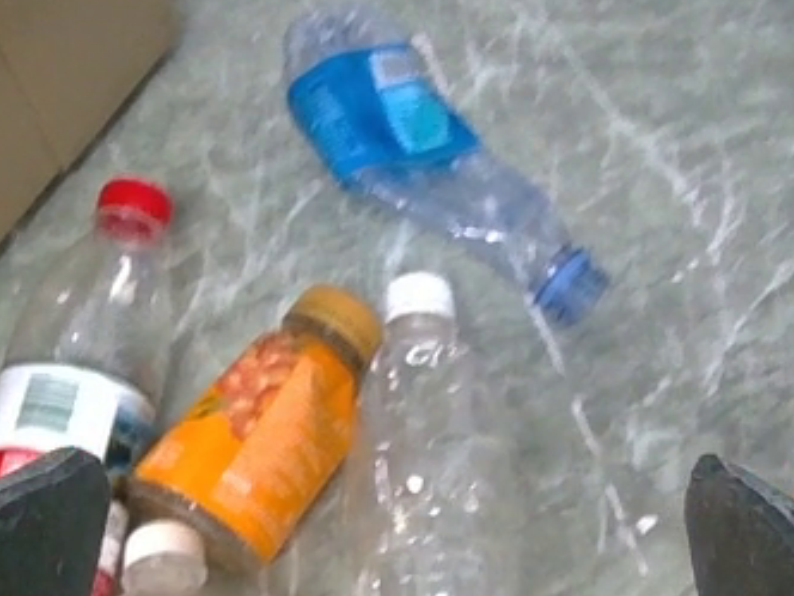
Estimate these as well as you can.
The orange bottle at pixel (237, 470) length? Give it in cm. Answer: 11.6cm or so.
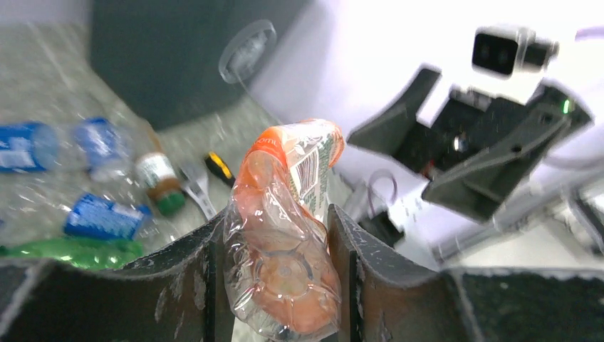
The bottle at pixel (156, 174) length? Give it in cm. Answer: 13.6cm or so.
